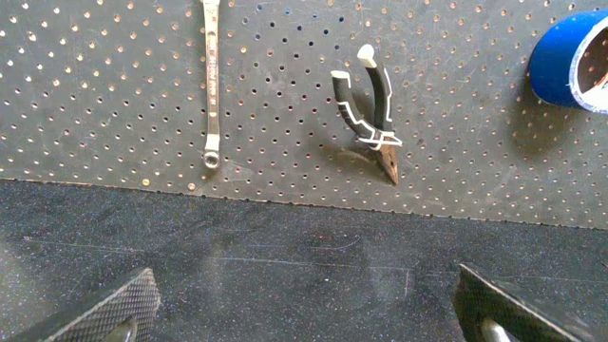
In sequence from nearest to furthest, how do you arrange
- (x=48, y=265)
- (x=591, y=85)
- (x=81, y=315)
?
(x=81, y=315), (x=48, y=265), (x=591, y=85)

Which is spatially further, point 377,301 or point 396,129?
point 396,129

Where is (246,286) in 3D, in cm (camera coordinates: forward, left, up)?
(26.9, 4.5, -10.0)

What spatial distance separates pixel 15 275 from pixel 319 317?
25.0 cm

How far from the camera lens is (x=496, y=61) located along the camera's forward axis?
31.2 cm

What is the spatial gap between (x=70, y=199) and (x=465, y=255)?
436 millimetres

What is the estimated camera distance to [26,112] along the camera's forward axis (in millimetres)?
317

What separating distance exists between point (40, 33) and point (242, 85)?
0.192 meters

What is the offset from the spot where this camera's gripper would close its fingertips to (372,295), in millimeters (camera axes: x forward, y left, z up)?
(180, -68, -76)

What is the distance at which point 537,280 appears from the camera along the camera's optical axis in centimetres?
31.7

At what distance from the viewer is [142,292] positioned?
3.45 inches

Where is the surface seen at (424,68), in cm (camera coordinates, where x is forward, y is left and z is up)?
(31.4, -13.0, 10.5)

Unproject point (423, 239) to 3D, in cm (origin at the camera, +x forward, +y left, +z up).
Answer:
(34.9, -14.3, -7.7)

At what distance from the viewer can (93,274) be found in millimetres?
259

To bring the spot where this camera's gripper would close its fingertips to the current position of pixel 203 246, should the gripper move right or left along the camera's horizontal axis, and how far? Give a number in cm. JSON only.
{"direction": "left", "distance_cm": 9.2}

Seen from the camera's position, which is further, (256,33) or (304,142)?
(304,142)

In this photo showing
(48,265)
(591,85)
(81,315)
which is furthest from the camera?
(591,85)

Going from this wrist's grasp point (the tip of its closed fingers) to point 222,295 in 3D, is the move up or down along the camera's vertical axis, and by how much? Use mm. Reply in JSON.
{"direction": "down", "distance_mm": 68}

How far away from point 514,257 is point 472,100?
0.601 feet

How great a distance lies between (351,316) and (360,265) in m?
0.060

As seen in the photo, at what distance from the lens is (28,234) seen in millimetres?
286

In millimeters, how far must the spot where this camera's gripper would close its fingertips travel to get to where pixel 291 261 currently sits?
208

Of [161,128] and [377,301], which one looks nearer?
[377,301]

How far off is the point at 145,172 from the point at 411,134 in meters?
0.305

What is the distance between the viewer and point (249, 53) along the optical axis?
0.301m

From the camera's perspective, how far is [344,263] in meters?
0.304

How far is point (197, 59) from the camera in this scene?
0.301 meters
